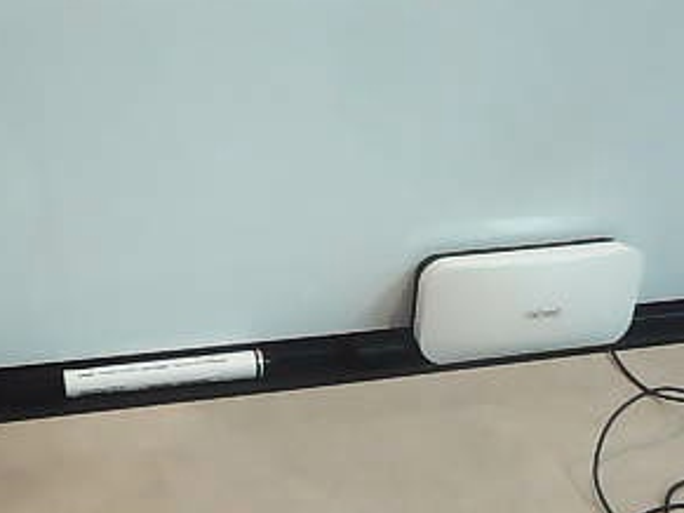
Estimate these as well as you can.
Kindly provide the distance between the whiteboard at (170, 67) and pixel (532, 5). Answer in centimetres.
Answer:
18.5 cm
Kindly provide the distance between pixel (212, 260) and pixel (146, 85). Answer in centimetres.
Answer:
9.9 cm
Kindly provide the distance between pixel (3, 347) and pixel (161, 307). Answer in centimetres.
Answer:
8.5 cm
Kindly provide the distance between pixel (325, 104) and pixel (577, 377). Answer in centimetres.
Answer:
147.6 cm
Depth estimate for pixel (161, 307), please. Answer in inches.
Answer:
22.0 in
